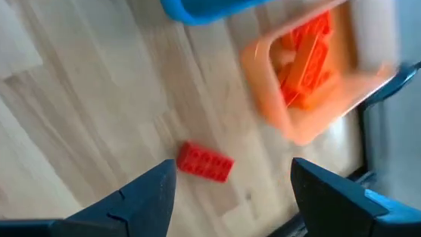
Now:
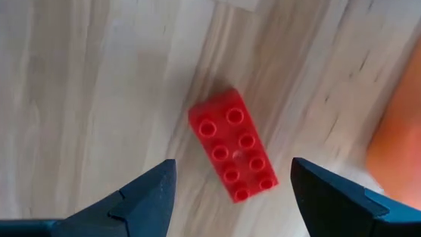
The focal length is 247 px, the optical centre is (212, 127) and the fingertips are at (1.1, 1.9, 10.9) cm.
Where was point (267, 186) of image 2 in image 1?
[230, 165]
